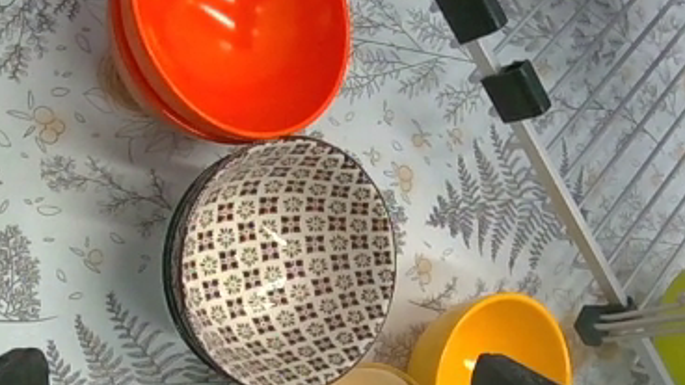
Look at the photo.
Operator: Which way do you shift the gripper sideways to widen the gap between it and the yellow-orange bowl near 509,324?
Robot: Left
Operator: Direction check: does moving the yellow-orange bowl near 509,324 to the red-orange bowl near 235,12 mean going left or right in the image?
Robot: Left
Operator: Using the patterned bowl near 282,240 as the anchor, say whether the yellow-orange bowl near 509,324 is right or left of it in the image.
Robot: Right
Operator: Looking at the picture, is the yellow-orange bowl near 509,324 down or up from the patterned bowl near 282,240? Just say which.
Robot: Down
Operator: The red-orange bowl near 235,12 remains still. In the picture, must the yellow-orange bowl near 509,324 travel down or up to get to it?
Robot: Up
